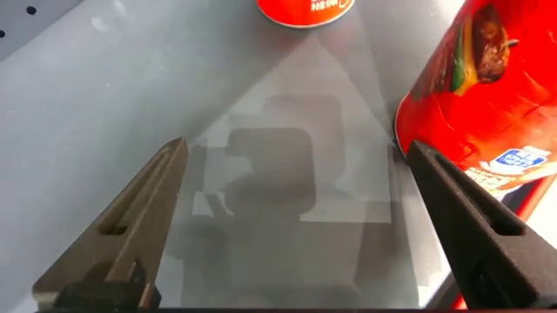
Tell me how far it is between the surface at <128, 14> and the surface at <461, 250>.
0.241 m.
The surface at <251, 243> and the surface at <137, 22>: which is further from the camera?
The surface at <137, 22>.
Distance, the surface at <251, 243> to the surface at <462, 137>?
0.096 m.
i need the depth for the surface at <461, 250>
0.090 m.
